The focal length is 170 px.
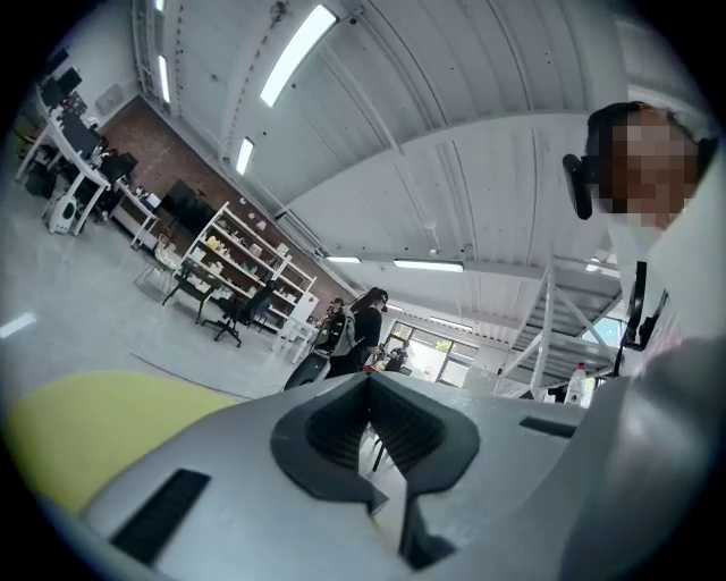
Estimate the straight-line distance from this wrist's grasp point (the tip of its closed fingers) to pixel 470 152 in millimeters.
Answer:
1969

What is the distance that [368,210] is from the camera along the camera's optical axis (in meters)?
2.68

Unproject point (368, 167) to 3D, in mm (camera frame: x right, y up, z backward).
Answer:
(54, 1369, -1753)

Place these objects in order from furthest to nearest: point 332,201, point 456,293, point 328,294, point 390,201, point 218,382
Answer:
point 328,294
point 456,293
point 332,201
point 390,201
point 218,382

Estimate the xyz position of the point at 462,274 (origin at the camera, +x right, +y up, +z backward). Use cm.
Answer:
(174.3, 21.7, -279.7)

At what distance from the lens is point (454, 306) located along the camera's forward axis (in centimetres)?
396.4

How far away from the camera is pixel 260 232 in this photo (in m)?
3.91

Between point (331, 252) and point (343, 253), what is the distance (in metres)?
0.42

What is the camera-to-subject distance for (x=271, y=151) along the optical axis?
7.561 ft

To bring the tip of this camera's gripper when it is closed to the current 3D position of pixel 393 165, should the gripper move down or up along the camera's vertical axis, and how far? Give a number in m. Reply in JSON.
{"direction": "up", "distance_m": 1.471}

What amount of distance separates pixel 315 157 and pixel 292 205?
1.51 m

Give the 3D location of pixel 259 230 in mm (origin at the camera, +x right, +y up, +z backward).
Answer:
(-2607, 1390, -3830)

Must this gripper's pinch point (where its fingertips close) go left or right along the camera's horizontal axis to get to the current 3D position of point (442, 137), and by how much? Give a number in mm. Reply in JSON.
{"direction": "right", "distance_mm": 661}

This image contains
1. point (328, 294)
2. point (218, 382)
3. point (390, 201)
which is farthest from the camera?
point (328, 294)

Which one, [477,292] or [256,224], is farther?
[256,224]

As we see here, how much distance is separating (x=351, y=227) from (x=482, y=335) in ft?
14.71

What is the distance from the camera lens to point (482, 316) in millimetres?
3488

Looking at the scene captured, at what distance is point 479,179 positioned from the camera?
4.563ft

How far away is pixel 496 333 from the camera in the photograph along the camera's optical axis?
372.8cm

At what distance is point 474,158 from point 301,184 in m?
2.79

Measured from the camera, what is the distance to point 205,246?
3016mm

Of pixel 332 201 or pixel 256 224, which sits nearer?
pixel 332 201

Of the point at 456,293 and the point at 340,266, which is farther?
the point at 340,266

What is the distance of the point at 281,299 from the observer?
4330mm

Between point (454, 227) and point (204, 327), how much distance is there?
377.7 centimetres

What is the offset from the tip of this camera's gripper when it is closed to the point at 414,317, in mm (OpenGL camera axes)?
(1497, -855, -4800)

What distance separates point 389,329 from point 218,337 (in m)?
4.19
